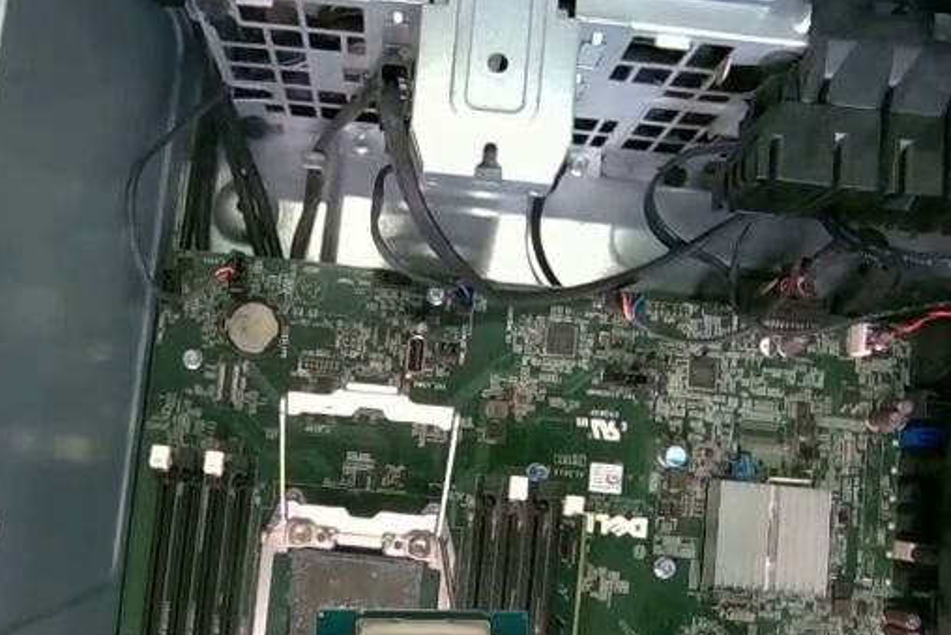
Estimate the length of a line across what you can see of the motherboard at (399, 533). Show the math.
Physical span ~ 30.2 cm
Endpoints: (130, 519), (892, 561)
Apparent span = sqrt((892 - 130)**2 + (561 - 519)**2) = 763 px
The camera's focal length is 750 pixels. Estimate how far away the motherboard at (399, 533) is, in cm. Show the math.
Depth = focal length * physical span / apparent span = 750 * 30.2 / 763 = 29.7 cm
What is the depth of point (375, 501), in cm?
29.4
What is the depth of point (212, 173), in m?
0.319
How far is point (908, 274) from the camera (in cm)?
28.8
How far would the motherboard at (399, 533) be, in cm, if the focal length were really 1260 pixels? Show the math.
Depth = focal length * physical span / apparent span = 1260 * 30.2 / 763 = 49.9 cm
